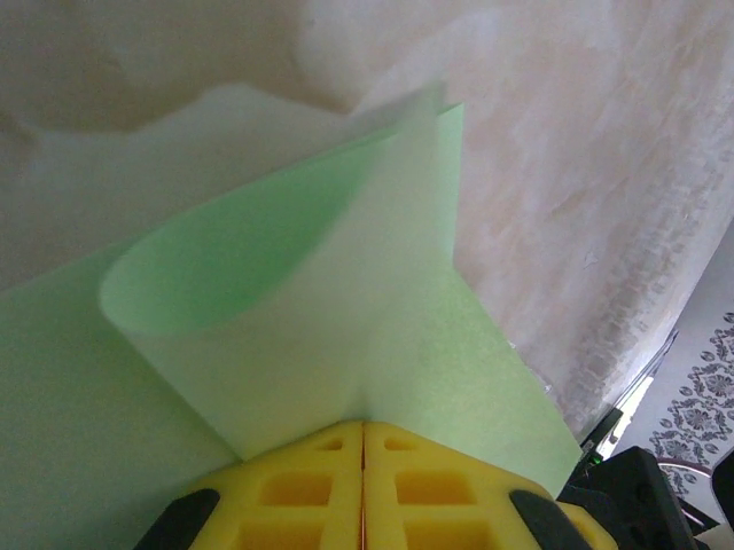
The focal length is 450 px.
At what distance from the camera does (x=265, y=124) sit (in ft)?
0.165

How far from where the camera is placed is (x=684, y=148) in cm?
19.0

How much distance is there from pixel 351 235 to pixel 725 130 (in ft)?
0.863

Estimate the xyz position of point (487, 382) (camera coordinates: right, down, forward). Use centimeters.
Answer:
(3.5, 2.8, 12.1)

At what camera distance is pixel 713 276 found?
550 millimetres

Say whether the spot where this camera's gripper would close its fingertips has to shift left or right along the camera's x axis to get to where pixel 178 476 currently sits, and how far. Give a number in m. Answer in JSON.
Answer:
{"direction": "left", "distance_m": 0.027}

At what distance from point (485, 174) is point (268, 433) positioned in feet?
0.203

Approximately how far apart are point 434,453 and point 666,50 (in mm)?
130

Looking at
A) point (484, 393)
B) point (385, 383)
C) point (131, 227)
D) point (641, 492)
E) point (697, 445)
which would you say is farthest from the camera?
point (697, 445)

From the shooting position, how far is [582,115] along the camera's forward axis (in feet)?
0.348

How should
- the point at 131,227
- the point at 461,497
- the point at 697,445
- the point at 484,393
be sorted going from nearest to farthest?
the point at 131,227, the point at 461,497, the point at 484,393, the point at 697,445

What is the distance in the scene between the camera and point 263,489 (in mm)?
67

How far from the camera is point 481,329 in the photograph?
11.0 cm

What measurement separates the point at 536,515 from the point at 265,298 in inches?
1.80

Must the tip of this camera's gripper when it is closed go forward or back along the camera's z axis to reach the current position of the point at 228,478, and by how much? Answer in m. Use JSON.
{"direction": "back", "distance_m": 0.026}

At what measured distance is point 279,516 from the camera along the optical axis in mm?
59

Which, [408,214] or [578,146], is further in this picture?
[578,146]

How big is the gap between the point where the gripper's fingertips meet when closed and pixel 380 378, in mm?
15

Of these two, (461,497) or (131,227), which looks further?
(461,497)

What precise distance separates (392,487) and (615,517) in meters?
0.117

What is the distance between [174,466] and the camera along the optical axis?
0.209ft

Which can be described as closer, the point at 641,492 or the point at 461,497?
the point at 461,497

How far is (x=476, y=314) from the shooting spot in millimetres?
107

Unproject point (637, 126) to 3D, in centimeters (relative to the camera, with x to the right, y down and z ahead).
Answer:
(8.5, -4.7, 13.6)

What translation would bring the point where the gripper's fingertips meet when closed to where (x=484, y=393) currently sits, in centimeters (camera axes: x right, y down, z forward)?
(3.3, -0.3, 2.9)

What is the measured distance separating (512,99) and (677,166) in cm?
15.9

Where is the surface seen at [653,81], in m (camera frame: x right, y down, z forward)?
(0.085, -0.057, 0.129)
